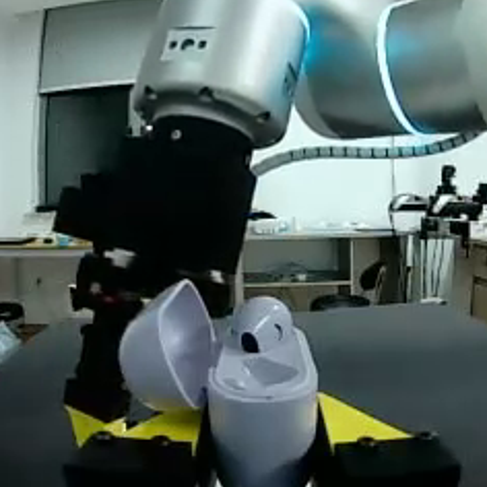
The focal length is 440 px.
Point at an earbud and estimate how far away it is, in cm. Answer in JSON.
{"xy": [263, 322], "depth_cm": 11.0}
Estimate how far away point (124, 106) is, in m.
2.964
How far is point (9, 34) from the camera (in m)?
2.706
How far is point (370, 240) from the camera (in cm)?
274.7
